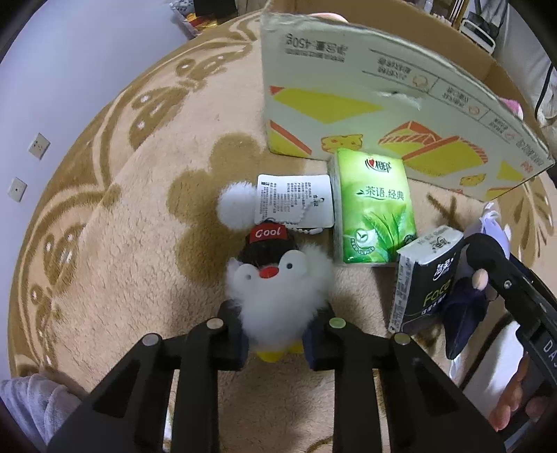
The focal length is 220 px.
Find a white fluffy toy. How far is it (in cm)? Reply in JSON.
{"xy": [279, 283], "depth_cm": 9.2}
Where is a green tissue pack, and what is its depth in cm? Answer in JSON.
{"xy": [374, 214], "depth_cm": 11.2}
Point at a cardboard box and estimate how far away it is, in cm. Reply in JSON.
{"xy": [341, 85], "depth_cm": 8.2}
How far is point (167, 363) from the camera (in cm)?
6.3
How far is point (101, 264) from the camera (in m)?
0.12
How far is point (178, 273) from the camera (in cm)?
12.6
